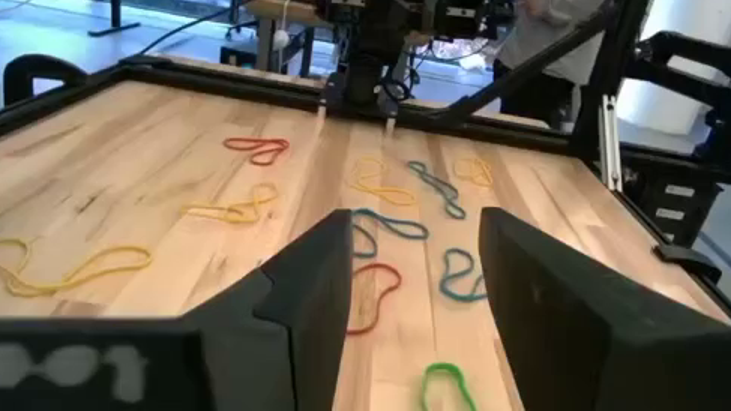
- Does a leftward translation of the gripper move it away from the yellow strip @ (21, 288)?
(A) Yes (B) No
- B
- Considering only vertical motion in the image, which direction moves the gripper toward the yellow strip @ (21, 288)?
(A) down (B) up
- A
